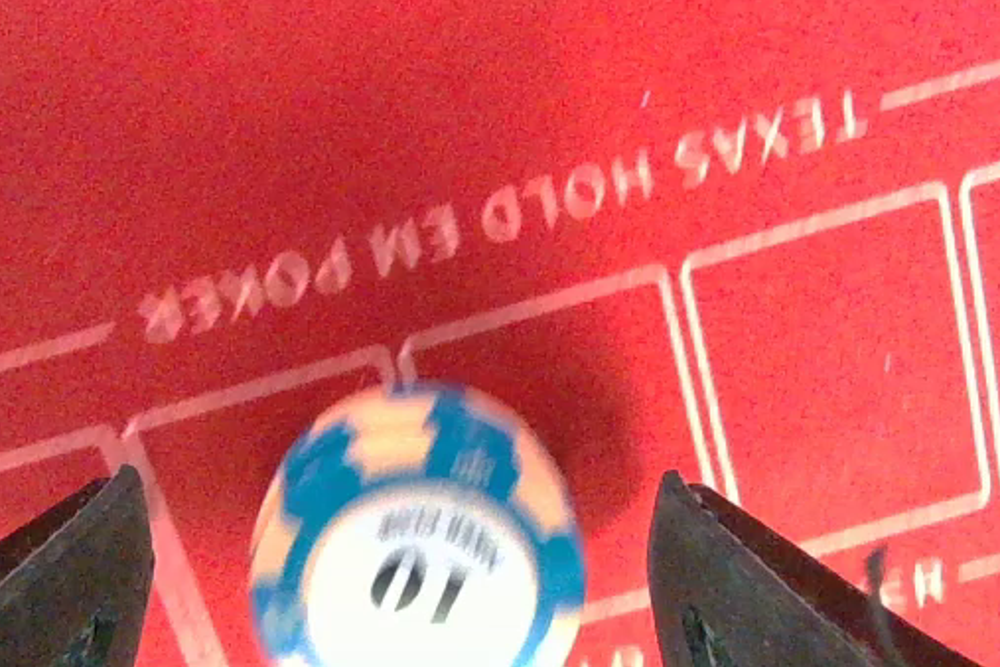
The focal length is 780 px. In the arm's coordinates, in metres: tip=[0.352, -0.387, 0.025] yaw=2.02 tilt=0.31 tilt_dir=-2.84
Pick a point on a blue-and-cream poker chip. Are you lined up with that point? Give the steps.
Blue-and-cream poker chip: pixel (419, 553)
Going straight down, the gripper lands at: (401, 520)
Error right in the picture: about 0.002 m
Error up in the picture: about -0.001 m
Picture right, in the arm's axes = (cos(yaw), sin(yaw)) = (cos(2.02), sin(2.02)) = (-0.434, 0.901)
Picture up, in the arm's axes = (-sin(yaw), cos(yaw)) = (-0.901, -0.434)
Move = error right * picture right + error up * picture up = 0.002 * (-0.434, 0.901) + (-0.001) * (-0.901, -0.434) = (0.000, 0.002) m
Goal = tip + move = (0.352, -0.387) + (0.000, 0.002) = (0.352, -0.385) m
Distance to move = sqrt(0.000^2 + 0.002^2) = 0.002 m
Lined up (within 0.02 m)? 0.002 < 0.02, so yes
